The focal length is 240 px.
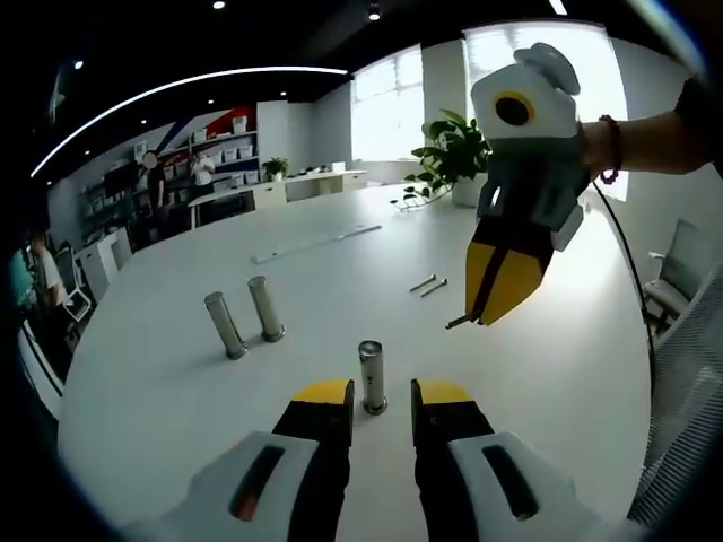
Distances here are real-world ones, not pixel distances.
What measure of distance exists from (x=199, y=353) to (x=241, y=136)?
5.419m

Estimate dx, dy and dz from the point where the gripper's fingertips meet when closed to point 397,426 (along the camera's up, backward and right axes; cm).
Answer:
(-4.6, -2.6, 1.0)

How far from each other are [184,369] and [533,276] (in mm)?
303

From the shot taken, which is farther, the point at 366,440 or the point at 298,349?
the point at 298,349

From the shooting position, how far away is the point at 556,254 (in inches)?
15.88

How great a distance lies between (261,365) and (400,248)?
0.310m

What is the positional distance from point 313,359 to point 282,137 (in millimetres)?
5677

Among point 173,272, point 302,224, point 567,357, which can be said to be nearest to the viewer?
point 567,357

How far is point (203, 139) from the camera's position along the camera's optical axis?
330.0 centimetres

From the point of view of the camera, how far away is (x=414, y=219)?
2.021 feet

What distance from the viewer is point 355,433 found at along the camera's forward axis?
137mm

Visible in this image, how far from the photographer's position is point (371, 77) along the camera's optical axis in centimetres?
310.3

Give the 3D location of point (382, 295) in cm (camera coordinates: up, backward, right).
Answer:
(-2.4, -29.4, 0.6)

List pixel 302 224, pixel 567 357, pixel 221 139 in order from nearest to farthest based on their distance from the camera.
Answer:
pixel 567 357 < pixel 302 224 < pixel 221 139

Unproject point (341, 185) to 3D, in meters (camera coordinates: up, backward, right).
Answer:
(1.271, -3.210, -0.503)

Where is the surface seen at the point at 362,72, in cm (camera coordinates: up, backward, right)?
(368.8, -320.0, -27.7)

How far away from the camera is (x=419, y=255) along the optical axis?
0.399 metres

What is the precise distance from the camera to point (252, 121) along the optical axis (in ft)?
13.017

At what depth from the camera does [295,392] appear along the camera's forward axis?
0.167 metres

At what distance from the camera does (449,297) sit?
284 mm

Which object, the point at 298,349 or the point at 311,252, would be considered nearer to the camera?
the point at 298,349

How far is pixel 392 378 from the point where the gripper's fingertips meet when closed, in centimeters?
7.0

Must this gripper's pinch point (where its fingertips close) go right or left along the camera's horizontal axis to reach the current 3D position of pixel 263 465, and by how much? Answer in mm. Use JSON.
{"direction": "left", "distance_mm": 34}

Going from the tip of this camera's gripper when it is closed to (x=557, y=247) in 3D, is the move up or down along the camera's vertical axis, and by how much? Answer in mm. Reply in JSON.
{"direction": "up", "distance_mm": 75}

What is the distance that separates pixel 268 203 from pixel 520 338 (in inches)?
115.27

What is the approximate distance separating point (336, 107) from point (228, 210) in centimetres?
297.5
